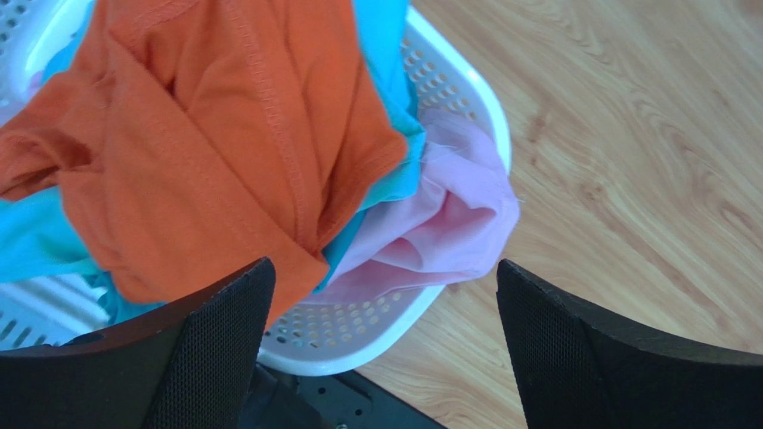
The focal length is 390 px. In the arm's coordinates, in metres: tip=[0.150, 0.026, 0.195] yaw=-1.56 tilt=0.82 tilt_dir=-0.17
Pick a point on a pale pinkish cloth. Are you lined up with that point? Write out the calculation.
Pale pinkish cloth: at (433, 236)
Spot straight below the gripper: (355, 234)
Error right in the picture: about 0.051 m
Error up in the picture: about -0.001 m
Picture right, in the arm's axes = (cos(yaw), sin(yaw)) = (cos(-1.56), sin(-1.56)) = (0.011, -1.000)
Picture up, in the arm's axes = (-sin(yaw), cos(yaw)) = (1.000, 0.011)
Move = error right * picture right + error up * picture up = 0.051 * (0.011, -1.000) + (-0.001) * (1.000, 0.011) = (0.000, -0.051) m
New position = tip + move = (0.150, 0.026) + (0.000, -0.051) = (0.150, -0.025) m
Length of the move = sqrt(0.000^2 + (-0.051)^2) = 0.051 m
Lined up (within 0.02 m)? 0.051 >= 0.02, so no
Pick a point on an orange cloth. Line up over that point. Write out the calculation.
Orange cloth: at (207, 133)
Spot straight below the gripper: (355, 234)
Error right in the picture: about -0.074 m
Error up in the picture: about 0.055 m
Picture right, in the arm's axes = (cos(yaw), sin(yaw)) = (cos(-1.56), sin(-1.56)) = (0.011, -1.000)
Picture up, in the arm's axes = (-sin(yaw), cos(yaw)) = (1.000, 0.011)
Move = error right * picture right + error up * picture up = -0.074 * (0.011, -1.000) + 0.055 * (1.000, 0.011) = (0.054, 0.075) m
New position = tip + move = (0.150, 0.026) + (0.054, 0.075) = (0.204, 0.101) m
Length of the move = sqrt(0.054^2 + 0.075^2) = 0.092 m
Lined up before moving (within 0.02 m)? 0.092 >= 0.02, so no
